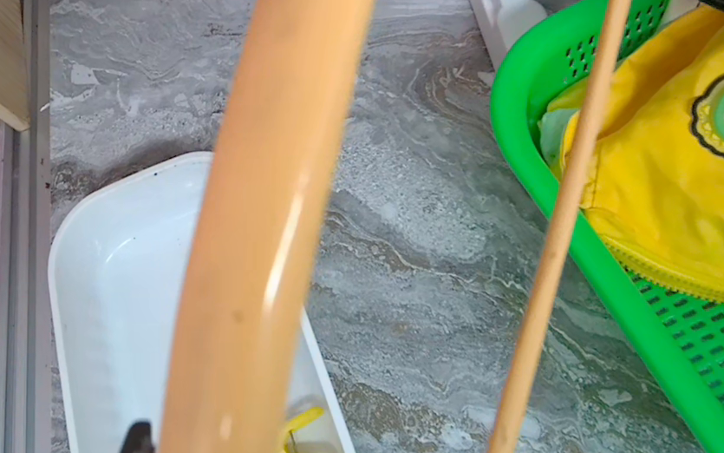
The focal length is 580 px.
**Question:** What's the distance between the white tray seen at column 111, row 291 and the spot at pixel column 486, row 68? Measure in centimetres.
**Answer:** ~33.3 centimetres

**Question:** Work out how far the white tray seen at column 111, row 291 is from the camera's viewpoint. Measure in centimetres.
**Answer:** 44.1 centimetres or so.

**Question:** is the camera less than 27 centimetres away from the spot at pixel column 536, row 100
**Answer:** no

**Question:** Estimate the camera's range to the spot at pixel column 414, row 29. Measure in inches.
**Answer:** It's roughly 19.5 inches from the lens.

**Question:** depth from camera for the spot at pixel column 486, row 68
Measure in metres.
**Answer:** Close to 0.483 metres.

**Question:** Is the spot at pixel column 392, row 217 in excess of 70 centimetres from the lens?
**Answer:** no

